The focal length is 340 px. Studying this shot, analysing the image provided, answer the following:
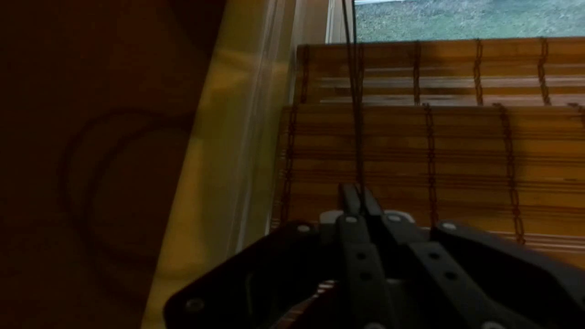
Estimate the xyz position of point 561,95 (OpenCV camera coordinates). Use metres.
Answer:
(0.204, -0.054, 0.256)

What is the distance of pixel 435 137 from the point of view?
24.9 cm

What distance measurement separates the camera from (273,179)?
0.26 m

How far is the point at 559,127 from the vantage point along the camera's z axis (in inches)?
9.36

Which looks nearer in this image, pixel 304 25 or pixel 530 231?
pixel 530 231

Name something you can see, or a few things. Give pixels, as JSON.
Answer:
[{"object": "blind pull cord", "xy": [355, 86]}]

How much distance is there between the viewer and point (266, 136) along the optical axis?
0.26 meters

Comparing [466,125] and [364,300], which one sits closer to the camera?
[364,300]

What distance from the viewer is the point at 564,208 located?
8.67 inches

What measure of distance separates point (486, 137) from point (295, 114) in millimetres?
144

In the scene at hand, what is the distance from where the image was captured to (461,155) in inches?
9.51

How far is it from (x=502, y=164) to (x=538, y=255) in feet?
0.49

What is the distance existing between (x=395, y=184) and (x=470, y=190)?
0.165 ft

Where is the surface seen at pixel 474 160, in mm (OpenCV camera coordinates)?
(128, -4, 239)

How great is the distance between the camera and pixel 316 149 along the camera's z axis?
10.43 inches

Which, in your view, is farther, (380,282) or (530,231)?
(530,231)

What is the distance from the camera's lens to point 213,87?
0.26 m

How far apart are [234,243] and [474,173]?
0.17 metres
